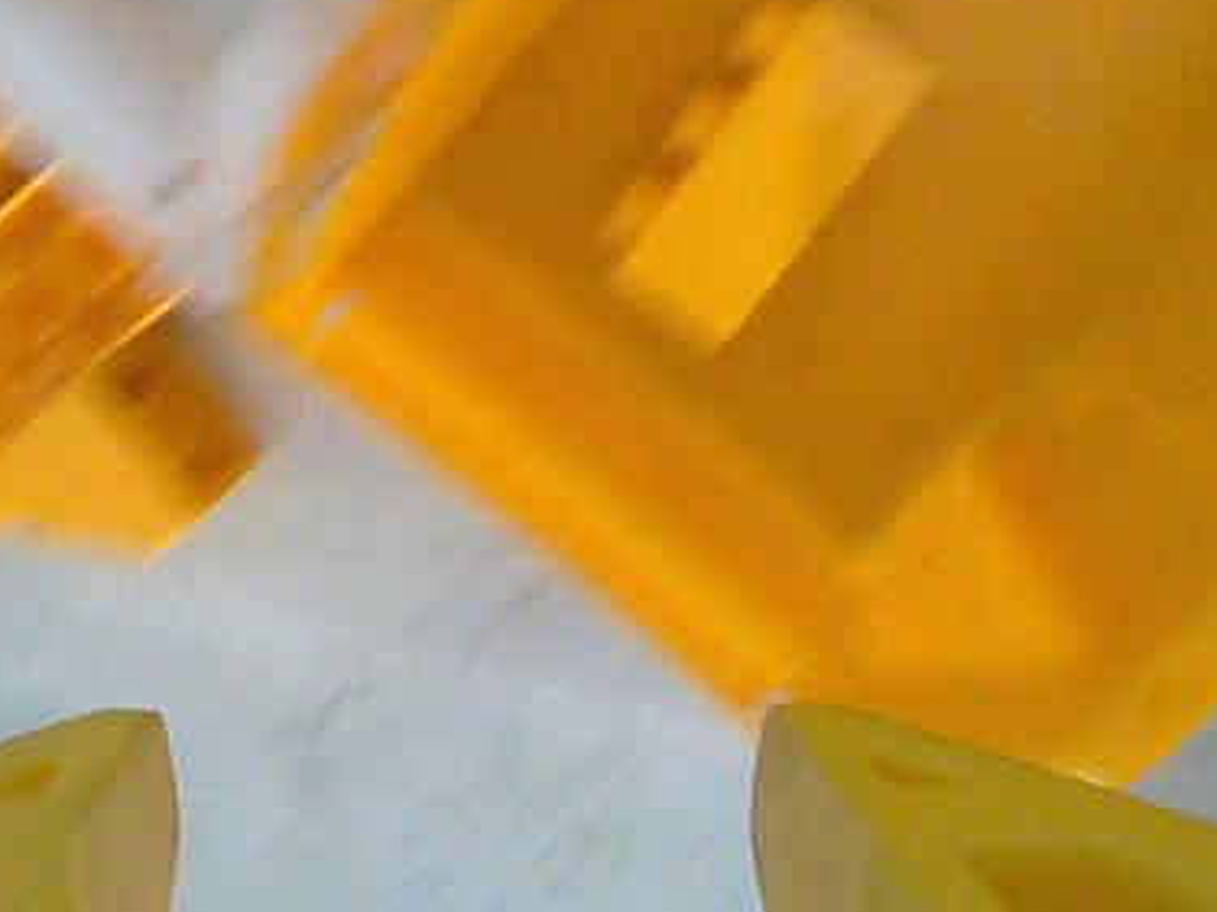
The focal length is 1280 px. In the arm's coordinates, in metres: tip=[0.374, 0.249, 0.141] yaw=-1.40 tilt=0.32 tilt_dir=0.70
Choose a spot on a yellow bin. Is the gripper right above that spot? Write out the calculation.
Yellow bin: pixel (585, 488)
Where the gripper would land: (572, 390)
Gap right in the picture ≈ 0.003 m
Gap up in the picture ≈ -0.012 m
Picture right, in the arm's axes = (cos(yaw), sin(yaw)) = (cos(-1.40), sin(-1.40)) = (0.170, -0.985)
Picture up, in the arm's axes = (-sin(yaw), cos(yaw)) = (0.985, 0.170)
Move = gap right × picture right + gap up × picture up = 0.003 × (0.170, -0.985) + (-0.012) × (0.985, 0.170) = (-0.011, -0.005) m
Goal = tip + move = (0.374, 0.249) + (-0.011, -0.005) = (0.363, 0.244) m
Length of the move = √((-0.011)² + (-0.005)²) = 0.012 m
Lined up (within 0.02 m)? 0.012 < 0.02, so yes
